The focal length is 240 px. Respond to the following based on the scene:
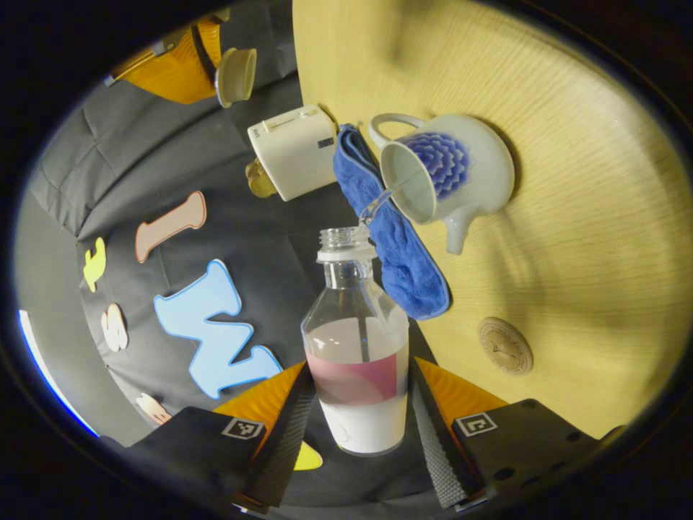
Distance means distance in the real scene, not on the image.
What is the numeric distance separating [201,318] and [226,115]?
768 millimetres

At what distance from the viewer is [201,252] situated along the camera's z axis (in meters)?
0.520

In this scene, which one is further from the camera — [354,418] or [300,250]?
[300,250]

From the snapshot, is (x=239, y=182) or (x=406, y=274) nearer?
(x=406, y=274)

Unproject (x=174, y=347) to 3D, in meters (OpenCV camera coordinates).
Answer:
(-0.485, 0.274, 0.469)

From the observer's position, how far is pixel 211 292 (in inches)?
19.42

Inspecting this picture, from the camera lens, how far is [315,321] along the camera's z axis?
111 millimetres

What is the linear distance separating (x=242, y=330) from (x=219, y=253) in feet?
0.720

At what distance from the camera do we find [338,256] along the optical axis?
108mm

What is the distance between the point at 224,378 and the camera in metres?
0.458

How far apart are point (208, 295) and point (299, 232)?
0.289 metres

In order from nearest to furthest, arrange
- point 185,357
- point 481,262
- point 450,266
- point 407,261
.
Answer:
point 481,262 < point 450,266 < point 407,261 < point 185,357

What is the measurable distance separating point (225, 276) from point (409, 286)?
41.9 centimetres

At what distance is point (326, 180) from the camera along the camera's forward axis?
501 mm

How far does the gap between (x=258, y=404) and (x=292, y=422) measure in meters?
0.019

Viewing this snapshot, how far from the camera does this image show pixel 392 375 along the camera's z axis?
10.2 cm

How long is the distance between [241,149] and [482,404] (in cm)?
76.5

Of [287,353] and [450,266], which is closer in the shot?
[450,266]

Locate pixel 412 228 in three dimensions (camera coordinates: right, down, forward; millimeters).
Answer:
(92, -50, 310)

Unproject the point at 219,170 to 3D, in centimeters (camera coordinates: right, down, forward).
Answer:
(-37.6, -30.1, 55.8)

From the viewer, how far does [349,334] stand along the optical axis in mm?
101

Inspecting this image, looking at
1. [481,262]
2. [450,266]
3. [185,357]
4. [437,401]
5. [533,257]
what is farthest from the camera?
[185,357]

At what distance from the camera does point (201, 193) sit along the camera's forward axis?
1.800ft
